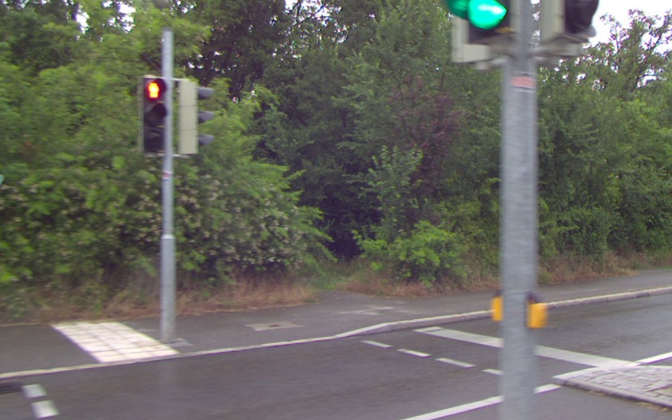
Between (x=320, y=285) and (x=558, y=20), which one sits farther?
(x=320, y=285)

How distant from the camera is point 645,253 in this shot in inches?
899

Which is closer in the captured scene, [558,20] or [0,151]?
[558,20]

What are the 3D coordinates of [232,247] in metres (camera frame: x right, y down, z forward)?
(-1.92, 0.66, 11.37)

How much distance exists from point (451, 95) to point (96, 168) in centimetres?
769

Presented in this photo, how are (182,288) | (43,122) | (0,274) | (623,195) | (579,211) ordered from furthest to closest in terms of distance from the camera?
(623,195)
(579,211)
(182,288)
(43,122)
(0,274)

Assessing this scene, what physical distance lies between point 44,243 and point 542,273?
11583 millimetres

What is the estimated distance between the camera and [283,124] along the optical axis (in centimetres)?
2053

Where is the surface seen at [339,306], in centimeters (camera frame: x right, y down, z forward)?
(6, 153, 1023)

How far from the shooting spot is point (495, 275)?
11.0ft

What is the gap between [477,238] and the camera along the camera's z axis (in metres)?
15.3

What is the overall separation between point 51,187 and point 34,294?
1.62 meters

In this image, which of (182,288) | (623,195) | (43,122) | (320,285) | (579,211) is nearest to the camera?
(43,122)

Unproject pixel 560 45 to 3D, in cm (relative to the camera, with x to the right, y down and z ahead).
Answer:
(125, -88, 340)

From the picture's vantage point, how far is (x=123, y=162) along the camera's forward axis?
1090 cm

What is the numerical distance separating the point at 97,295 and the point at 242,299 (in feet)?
8.05

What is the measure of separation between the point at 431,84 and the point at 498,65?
1200 centimetres

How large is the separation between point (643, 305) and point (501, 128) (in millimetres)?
9092

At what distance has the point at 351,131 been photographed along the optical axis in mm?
16963

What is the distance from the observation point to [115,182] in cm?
1035

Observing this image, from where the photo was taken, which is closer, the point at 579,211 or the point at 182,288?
the point at 182,288

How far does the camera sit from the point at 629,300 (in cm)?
1178

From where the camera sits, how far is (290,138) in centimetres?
2043
